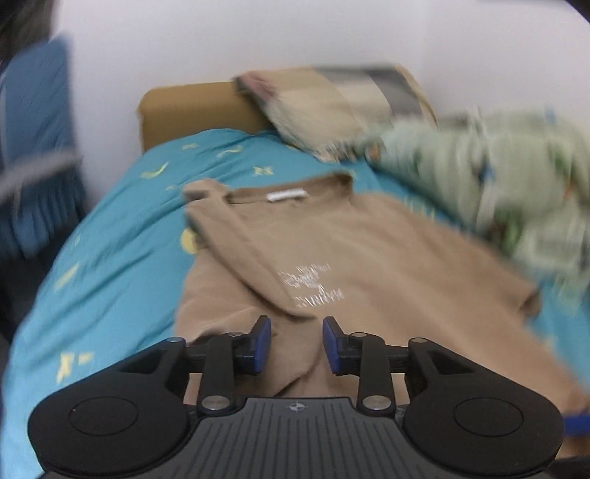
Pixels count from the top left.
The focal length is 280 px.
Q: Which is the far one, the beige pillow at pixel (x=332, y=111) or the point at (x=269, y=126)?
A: point at (x=269, y=126)
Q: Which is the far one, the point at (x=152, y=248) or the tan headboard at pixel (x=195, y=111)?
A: tan headboard at pixel (x=195, y=111)
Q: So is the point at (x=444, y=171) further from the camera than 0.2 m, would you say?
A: yes
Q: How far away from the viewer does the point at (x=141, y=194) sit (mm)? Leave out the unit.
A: 380
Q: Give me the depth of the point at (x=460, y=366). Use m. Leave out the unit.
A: 0.075
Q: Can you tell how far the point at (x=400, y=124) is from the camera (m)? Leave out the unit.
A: 0.545
